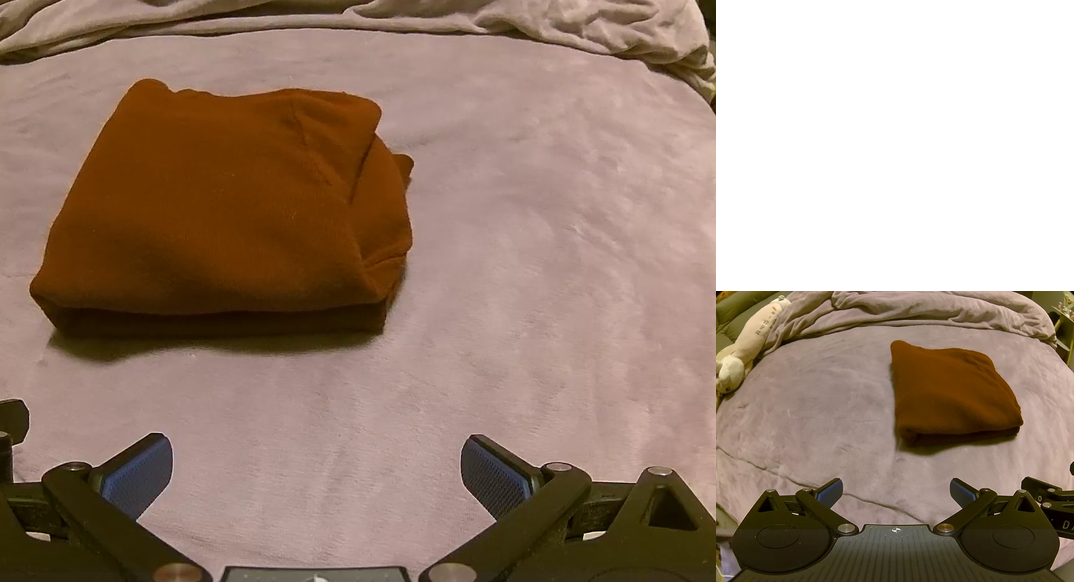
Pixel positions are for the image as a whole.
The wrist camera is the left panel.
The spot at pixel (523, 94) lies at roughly 45.4cm from the camera.
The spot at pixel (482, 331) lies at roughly 27.6cm from the camera.
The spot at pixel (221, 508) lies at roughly 20.7cm from the camera.
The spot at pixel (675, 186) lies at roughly 38.8cm from the camera.
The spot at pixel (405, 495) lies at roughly 21.8cm from the camera.
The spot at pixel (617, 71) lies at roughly 52.9cm from the camera.
